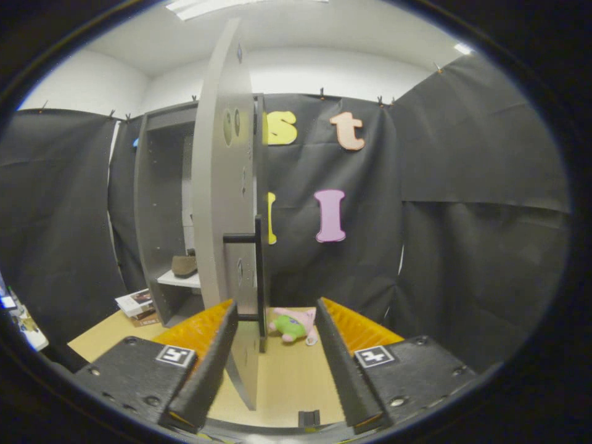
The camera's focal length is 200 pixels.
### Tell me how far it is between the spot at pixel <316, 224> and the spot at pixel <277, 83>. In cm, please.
A string stretched from the spot at pixel <316, 224> to the spot at pixel <277, 83> would measure 45.1 cm.

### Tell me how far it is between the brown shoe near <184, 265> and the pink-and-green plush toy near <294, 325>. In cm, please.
A string stretched from the brown shoe near <184, 265> to the pink-and-green plush toy near <294, 325> would measure 20.0 cm.

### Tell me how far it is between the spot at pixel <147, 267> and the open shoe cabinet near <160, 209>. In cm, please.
A string stretched from the spot at pixel <147, 267> to the open shoe cabinet near <160, 209> would measure 9.6 cm.

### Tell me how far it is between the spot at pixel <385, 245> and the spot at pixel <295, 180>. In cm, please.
A string stretched from the spot at pixel <385, 245> to the spot at pixel <295, 180> would measure 28.3 cm.

